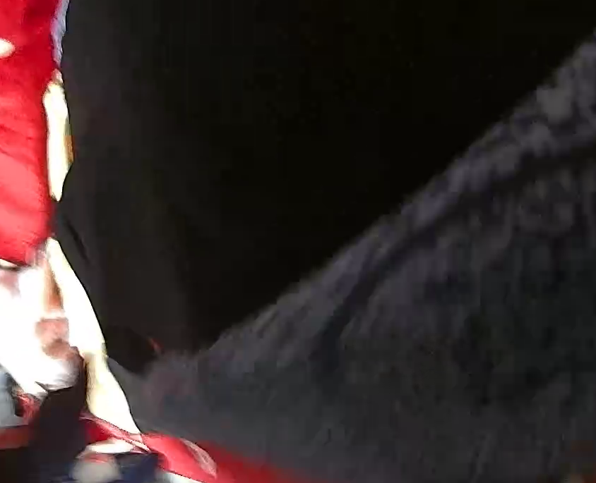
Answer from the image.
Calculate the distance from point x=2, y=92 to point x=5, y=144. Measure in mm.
About 108 mm.
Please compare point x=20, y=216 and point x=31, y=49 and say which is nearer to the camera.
Point x=31, y=49.
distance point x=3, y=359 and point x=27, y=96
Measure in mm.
About 801 mm.
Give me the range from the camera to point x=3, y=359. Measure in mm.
About 913 mm.
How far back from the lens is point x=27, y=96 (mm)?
About 448 mm.
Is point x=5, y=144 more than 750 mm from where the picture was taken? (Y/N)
N.
